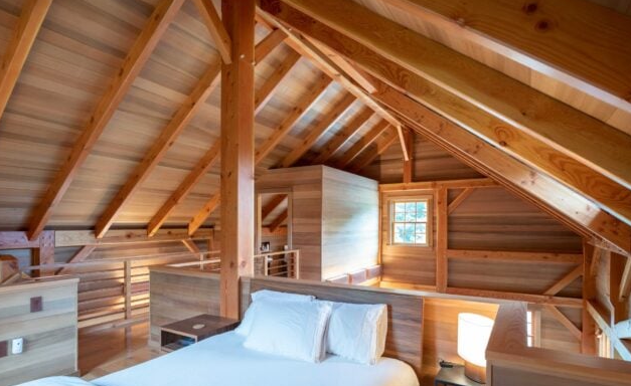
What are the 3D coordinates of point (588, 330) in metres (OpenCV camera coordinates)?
(4.25, 2.14, 5.26)

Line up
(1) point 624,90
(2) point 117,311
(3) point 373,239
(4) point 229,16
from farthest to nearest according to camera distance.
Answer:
(3) point 373,239, (2) point 117,311, (4) point 229,16, (1) point 624,90

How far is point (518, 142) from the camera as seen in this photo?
6.23ft

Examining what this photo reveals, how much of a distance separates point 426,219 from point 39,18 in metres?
6.28

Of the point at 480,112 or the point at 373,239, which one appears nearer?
the point at 480,112

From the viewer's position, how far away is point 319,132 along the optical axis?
561 centimetres

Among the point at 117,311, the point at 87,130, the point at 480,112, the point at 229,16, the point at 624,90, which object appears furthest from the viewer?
the point at 117,311

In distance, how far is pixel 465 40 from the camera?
1.32m

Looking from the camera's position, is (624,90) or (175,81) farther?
(175,81)

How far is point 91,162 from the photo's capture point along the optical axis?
4036 millimetres

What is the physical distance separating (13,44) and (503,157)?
4.01 metres

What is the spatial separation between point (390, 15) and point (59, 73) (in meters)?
3.01

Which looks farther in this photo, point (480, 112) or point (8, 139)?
point (8, 139)

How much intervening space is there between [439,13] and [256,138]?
14.3ft

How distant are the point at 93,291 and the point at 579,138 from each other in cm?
622

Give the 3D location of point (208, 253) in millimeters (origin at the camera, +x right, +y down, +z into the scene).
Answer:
(-1989, 1137, 6426)

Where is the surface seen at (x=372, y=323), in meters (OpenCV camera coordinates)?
(0.36, 0.82, 2.16)

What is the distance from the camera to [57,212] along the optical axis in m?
4.38

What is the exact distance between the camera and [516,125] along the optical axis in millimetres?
1302

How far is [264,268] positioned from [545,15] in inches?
204

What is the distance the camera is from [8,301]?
2880mm

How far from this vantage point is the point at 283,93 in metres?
4.68

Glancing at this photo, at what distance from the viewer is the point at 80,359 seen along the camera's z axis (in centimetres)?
366
